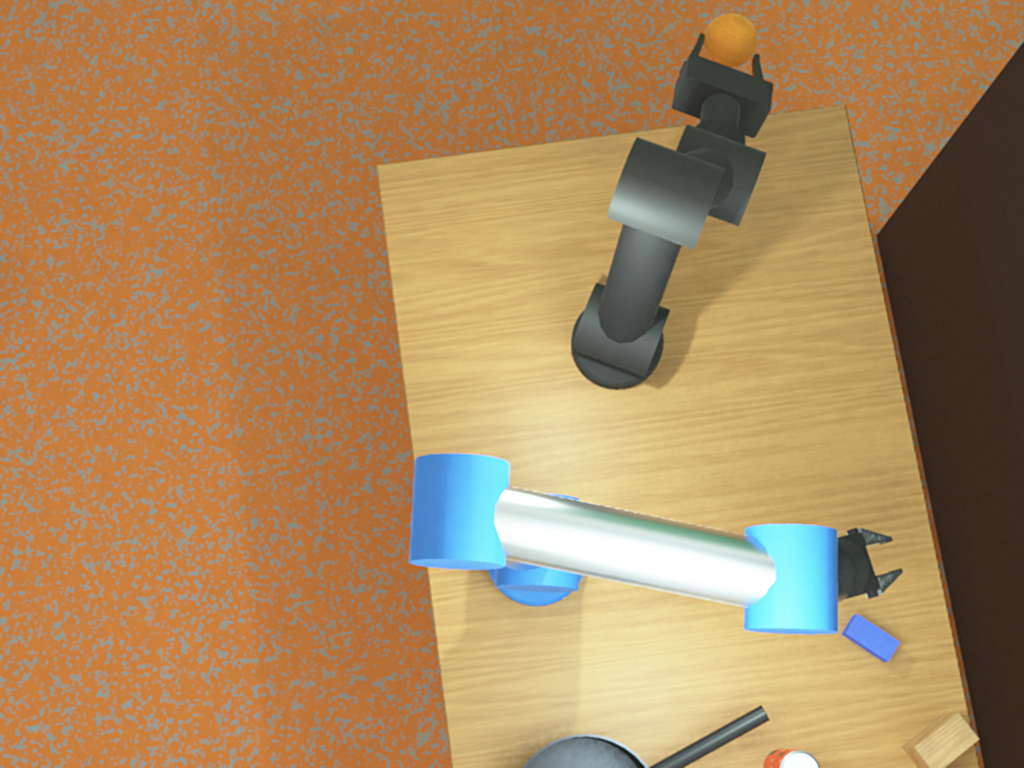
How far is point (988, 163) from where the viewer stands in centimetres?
231.7

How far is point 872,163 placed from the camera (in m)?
3.007

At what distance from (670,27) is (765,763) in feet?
5.440

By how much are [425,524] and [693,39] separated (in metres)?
1.748

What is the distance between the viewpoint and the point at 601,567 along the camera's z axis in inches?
65.54

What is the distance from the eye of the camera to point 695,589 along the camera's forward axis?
5.518 feet

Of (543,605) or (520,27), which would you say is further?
(520,27)

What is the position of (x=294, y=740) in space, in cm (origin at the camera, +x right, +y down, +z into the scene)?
(-40.7, 66.7, 274.9)

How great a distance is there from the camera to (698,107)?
202.4cm

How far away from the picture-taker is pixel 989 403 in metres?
2.456

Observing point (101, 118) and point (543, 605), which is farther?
point (101, 118)

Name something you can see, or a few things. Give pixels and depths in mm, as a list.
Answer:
- block [870, 638]: 2027 mm

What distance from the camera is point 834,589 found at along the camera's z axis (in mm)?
1694

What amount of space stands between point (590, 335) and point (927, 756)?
719 millimetres

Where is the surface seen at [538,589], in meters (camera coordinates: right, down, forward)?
(0.035, 0.271, 1.934)

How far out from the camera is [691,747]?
74.85 inches

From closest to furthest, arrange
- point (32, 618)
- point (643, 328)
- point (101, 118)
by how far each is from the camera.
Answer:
point (643, 328), point (32, 618), point (101, 118)

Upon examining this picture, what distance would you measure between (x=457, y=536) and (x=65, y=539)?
4.799 feet
